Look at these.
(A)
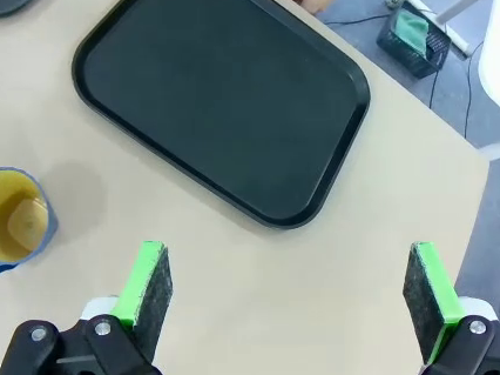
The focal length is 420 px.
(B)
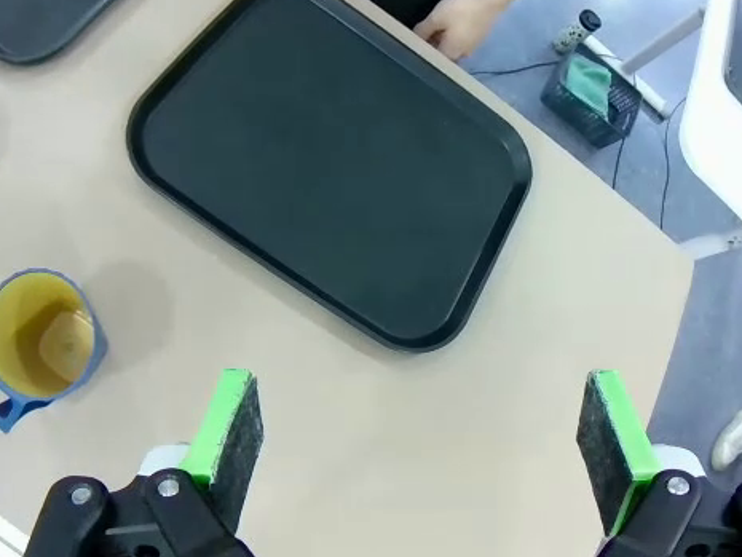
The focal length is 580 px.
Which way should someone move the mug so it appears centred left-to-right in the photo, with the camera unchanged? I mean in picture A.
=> right
